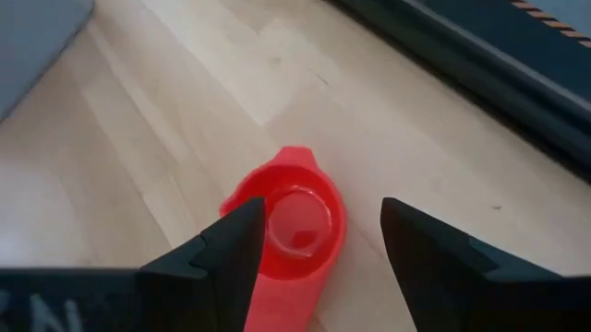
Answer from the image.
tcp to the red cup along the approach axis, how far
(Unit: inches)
approx. 2.1 inches

